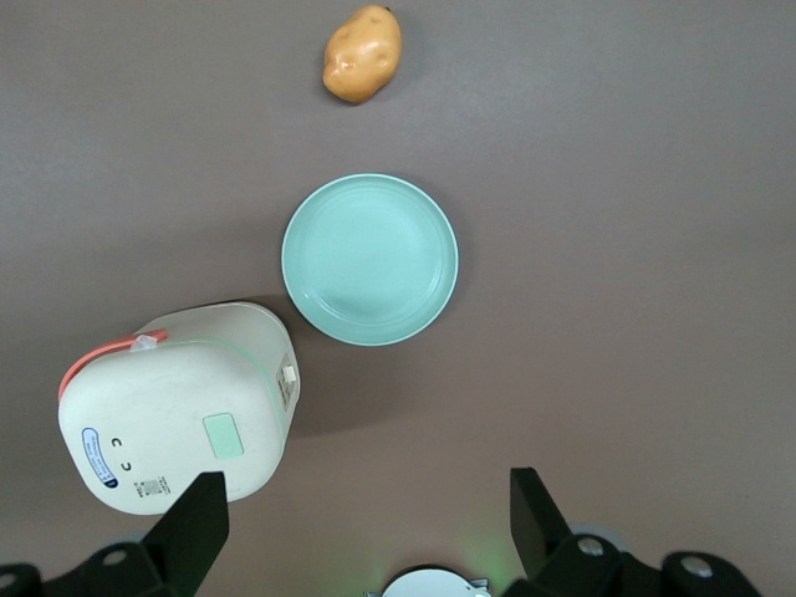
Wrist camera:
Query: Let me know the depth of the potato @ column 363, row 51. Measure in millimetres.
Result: Roughly 454 mm from the viewpoint.
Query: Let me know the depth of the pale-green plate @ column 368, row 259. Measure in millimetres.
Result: Roughly 563 mm from the viewpoint.
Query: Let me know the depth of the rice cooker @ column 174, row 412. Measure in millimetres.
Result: Roughly 414 mm from the viewpoint.
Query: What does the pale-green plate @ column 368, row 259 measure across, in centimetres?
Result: About 20.1 cm across.
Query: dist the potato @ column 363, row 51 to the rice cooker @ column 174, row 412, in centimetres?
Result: Around 37.3 cm, point to point.
